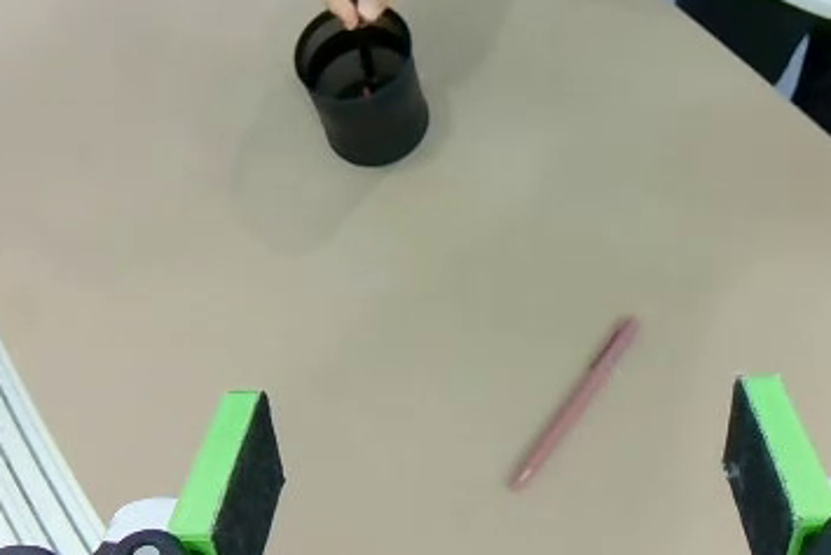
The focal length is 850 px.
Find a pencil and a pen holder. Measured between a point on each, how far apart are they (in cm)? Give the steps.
Pencil: pixel (621, 336), depth: about 56.4 cm
Pen holder: pixel (382, 132), depth: about 60.1 cm
Difference in the image plane: about 21.6 cm
Depth difference = 60.1 - 56.4 = 3.7 cm
Total distance = sqrt(difference in the image plane^2 + depth difference^2) = sqrt(21.6^2 + 3.7^2) = 21.9 cm
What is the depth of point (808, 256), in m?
0.585
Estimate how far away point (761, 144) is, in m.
0.627
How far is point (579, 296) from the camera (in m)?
0.584
